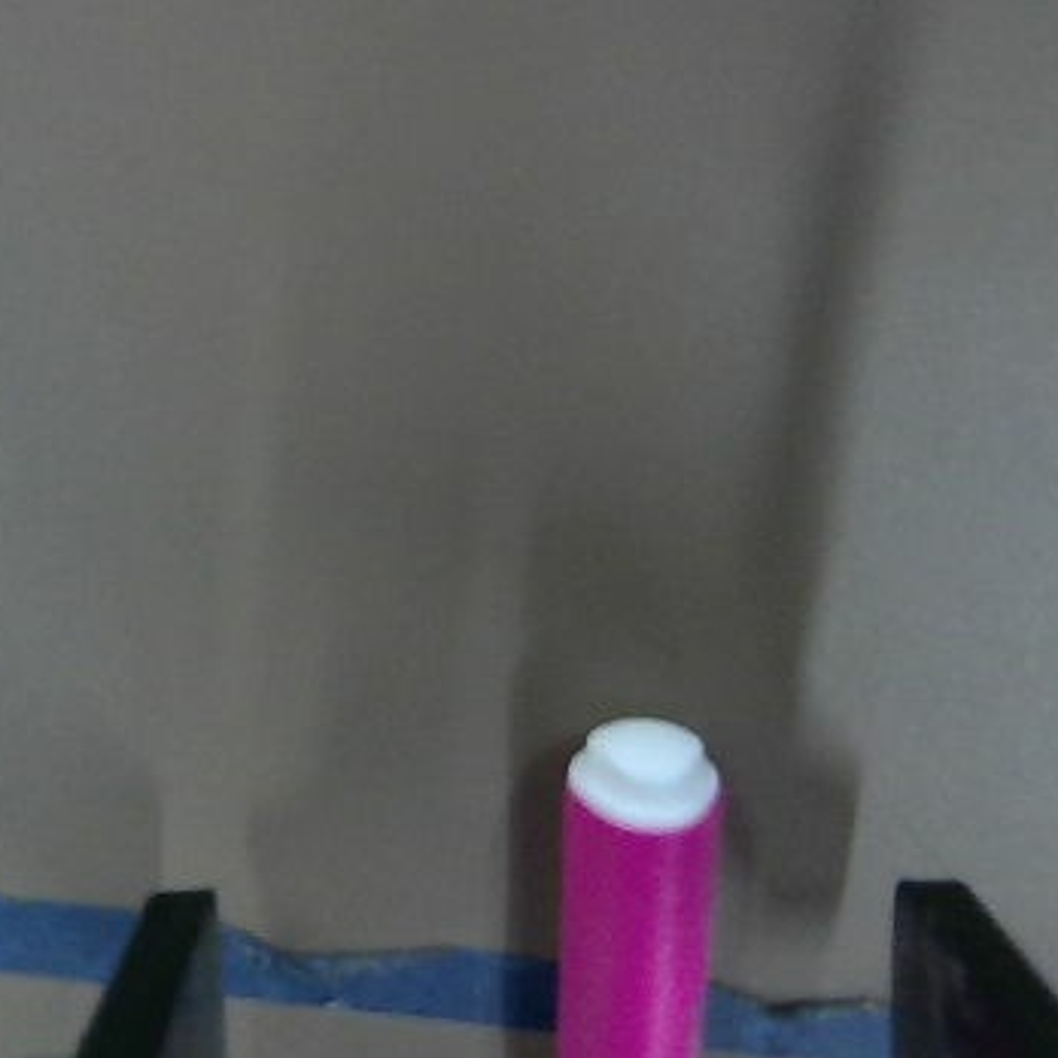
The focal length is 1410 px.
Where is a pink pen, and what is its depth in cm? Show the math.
Location: (639, 801)
Edge pixels: (559, 939), (708, 944)
Size in pixels = sqrt((708 - 559)**2 + (944 - 939)**2) = 149 px
Real size ~ 1.6 cm
Distance from the camera = focal length * real size / size in pixels = 1410 * 1.6 / 149 = 15.1 cm
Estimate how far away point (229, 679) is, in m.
0.149
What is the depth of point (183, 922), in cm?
14.2
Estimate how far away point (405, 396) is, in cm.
14.1
